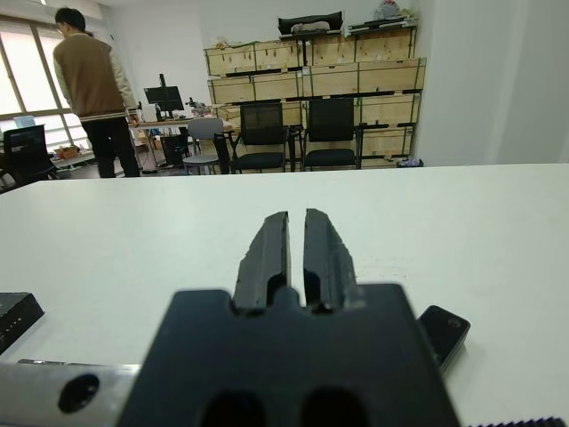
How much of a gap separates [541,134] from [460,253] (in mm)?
2596

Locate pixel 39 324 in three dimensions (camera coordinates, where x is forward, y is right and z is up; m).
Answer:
(0.229, -0.226, -0.085)

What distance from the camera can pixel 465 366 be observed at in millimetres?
175

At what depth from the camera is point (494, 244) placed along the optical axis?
303 millimetres

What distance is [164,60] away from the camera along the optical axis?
11.992 feet

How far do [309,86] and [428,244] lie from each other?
259.8cm

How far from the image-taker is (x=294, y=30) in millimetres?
2390

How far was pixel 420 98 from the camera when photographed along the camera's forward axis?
7.674 ft

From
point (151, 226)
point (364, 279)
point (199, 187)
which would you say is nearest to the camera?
point (364, 279)

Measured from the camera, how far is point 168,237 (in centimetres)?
36.4

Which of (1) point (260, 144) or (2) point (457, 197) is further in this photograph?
(1) point (260, 144)

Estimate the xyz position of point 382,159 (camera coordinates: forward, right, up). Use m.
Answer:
(2.602, 0.876, 0.677)

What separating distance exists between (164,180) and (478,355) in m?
0.67

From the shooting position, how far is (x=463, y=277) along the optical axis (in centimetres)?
25.4

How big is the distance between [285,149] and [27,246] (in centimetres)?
232.2

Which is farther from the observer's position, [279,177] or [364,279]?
[279,177]

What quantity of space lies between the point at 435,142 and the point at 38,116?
492.2 cm

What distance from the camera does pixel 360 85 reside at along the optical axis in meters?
2.38

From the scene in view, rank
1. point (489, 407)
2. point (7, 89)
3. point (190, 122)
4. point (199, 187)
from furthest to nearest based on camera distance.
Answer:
point (7, 89) > point (190, 122) > point (199, 187) > point (489, 407)

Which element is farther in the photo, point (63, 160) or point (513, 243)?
point (63, 160)

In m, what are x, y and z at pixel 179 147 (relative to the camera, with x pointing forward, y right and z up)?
(3.675, -1.598, 1.130)

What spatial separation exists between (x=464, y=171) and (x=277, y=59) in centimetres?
261.3

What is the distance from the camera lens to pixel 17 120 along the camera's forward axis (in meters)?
3.18
